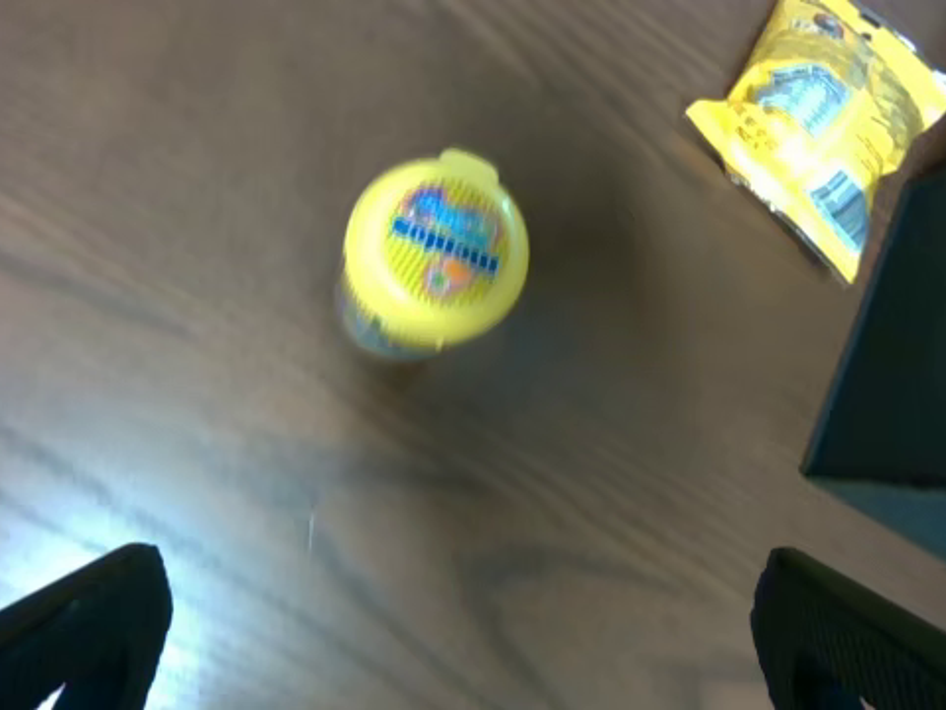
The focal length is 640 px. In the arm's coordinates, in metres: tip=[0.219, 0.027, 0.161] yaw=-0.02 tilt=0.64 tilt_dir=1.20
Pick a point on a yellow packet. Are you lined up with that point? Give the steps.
Yellow packet: at (826, 111)
Spot straight below the gripper: (346, 493)
Gap right in the image ~ 0.201 m
Gap up in the image ~ 0.171 m
Image right, in the arm's axes = (cos(yaw), sin(yaw)) = (cos(-0.02), sin(-0.02)) = (1.000, -0.020)
Image up, in the arm's axes = (-sin(yaw), cos(yaw)) = (0.020, 1.000)
Move = gap right * image right + gap up * image up = 0.201 * (1.000, -0.020) + 0.171 * (0.020, 1.000) = (0.204, 0.167) m
New position = tip + move = (0.219, 0.027) + (0.204, 0.167) = (0.423, 0.194) m
Length of the move = sqrt(0.204**2 + 0.167**2) = 0.264 m
Lined up (within 0.02 m)? 0.264 >= 0.02, so no
